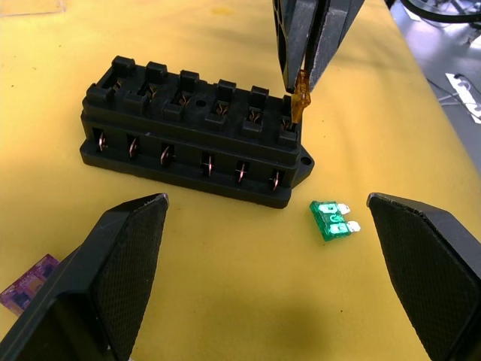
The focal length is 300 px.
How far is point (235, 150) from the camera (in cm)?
12.4
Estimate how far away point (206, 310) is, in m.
0.098
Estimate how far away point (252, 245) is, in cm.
11.6
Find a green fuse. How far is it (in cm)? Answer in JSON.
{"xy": [333, 226], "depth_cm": 12.4}
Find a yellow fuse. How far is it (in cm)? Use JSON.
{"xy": [301, 97], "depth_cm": 11.4}
